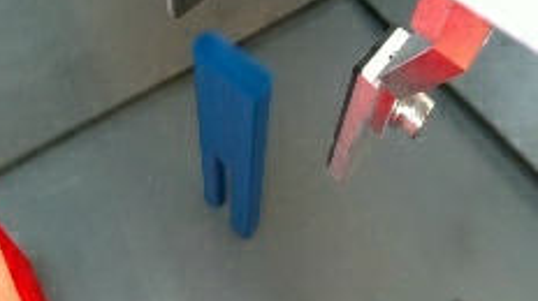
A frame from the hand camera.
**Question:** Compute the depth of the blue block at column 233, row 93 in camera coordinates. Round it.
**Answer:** About 16 cm.

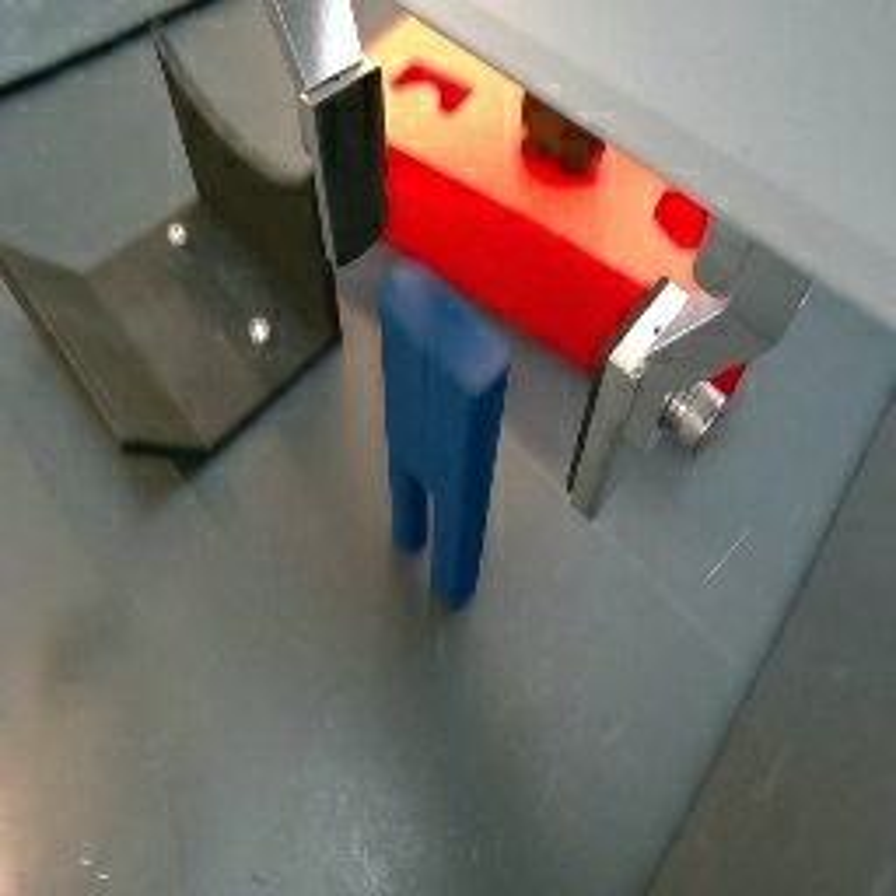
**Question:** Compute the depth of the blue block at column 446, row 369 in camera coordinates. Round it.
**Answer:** About 14 cm.

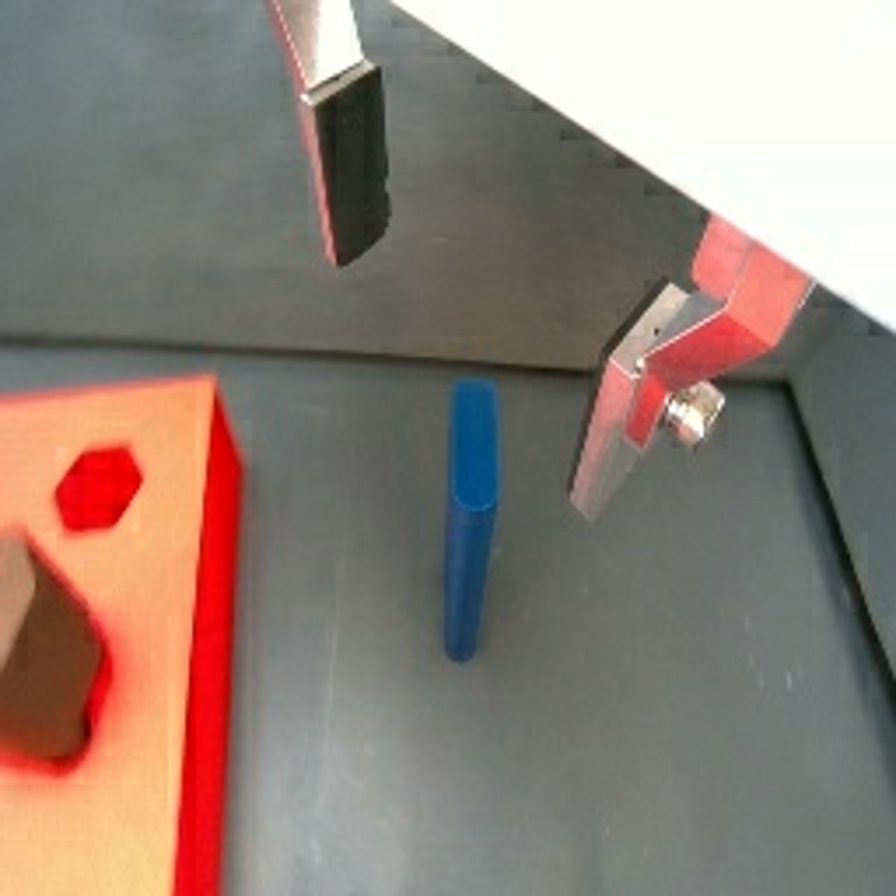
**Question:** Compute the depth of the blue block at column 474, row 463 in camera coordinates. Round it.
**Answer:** About 17 cm.

